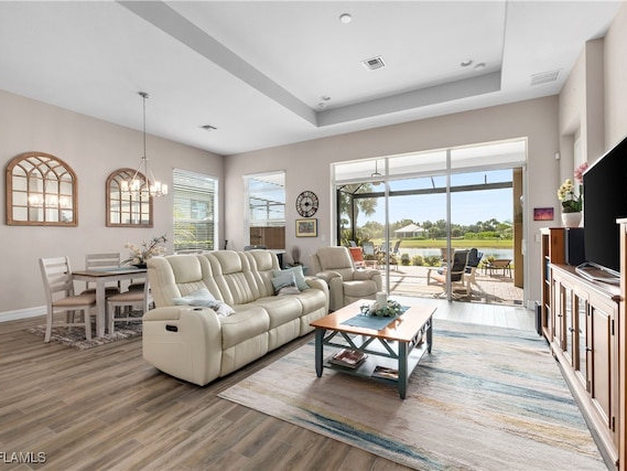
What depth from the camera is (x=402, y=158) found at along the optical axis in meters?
5.64

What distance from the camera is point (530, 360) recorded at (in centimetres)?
288

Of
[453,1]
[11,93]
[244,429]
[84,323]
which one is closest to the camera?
[244,429]

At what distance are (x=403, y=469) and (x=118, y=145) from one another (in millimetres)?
6134

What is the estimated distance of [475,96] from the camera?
4.39 meters

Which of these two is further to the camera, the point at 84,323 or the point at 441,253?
the point at 441,253

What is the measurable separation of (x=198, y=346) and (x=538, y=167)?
4.95 meters

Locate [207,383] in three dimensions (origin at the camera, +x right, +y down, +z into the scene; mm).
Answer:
(-823, 1155, 2513)

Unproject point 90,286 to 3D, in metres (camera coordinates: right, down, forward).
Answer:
(-3.61, 0.83, 5.29)

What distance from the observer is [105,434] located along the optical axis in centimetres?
196

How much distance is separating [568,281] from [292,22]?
3427 mm

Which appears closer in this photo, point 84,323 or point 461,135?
point 84,323

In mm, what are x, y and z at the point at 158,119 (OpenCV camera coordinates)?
(-2555, -1909, 5328)

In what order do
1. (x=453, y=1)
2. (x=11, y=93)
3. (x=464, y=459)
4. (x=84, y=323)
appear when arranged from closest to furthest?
(x=464, y=459)
(x=453, y=1)
(x=84, y=323)
(x=11, y=93)

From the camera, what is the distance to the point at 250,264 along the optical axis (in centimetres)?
396

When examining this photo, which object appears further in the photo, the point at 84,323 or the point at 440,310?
the point at 440,310

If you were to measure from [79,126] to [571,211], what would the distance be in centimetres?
668

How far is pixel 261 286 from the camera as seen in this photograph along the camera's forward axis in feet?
12.7

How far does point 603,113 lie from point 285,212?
5153 mm

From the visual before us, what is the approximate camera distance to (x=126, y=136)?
5.66 metres

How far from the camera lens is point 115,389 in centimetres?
250

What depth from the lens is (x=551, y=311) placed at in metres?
2.97

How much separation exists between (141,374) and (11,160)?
3.81 metres
